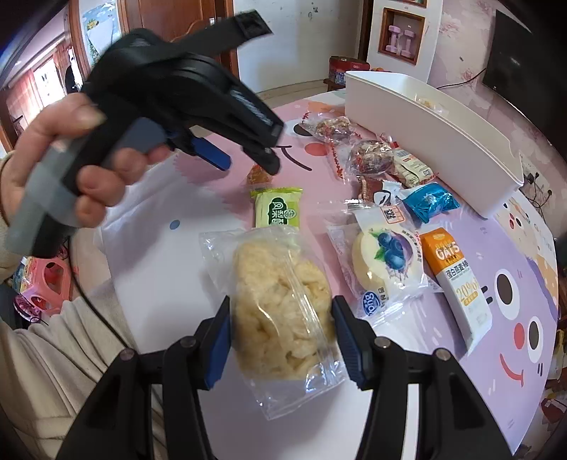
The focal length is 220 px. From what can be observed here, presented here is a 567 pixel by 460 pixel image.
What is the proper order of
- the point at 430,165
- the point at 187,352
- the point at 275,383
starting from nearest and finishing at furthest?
the point at 187,352, the point at 275,383, the point at 430,165

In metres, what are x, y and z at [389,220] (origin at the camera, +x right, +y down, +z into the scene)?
(0.085, -0.019, 0.159)

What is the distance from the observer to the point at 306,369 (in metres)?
0.090

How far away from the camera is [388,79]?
316 millimetres

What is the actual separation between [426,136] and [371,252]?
20.9 centimetres

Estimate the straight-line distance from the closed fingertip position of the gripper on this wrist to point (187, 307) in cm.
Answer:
8.5

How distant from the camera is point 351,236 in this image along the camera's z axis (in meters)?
0.170

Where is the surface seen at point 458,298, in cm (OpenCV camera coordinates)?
(14.6, 4.6, 13.4)

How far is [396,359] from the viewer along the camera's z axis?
0.060 metres

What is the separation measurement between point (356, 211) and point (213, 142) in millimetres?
233

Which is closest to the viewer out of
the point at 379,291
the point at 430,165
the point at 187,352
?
the point at 187,352

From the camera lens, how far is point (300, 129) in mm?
297

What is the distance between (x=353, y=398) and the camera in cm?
11.9

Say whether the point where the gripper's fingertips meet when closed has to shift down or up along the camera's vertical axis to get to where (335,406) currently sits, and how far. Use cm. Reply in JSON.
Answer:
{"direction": "down", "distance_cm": 7.7}

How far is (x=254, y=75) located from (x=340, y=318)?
232.9cm

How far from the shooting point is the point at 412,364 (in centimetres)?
6.1

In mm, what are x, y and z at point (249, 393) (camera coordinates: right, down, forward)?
(-24, 104, 123)

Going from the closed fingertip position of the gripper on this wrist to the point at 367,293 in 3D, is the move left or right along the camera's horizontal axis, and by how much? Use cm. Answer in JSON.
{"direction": "right", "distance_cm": 5.5}

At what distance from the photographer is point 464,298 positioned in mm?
133

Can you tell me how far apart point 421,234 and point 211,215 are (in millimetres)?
217

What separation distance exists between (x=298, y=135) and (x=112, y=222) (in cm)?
28.2

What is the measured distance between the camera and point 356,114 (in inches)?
11.69

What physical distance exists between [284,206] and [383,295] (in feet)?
0.366

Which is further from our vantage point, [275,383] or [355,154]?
[355,154]

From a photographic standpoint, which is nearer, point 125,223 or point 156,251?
point 156,251

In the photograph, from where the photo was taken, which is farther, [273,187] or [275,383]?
[273,187]

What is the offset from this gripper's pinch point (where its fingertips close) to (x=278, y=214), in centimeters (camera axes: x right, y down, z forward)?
(-0.6, -6.1, 5.6)
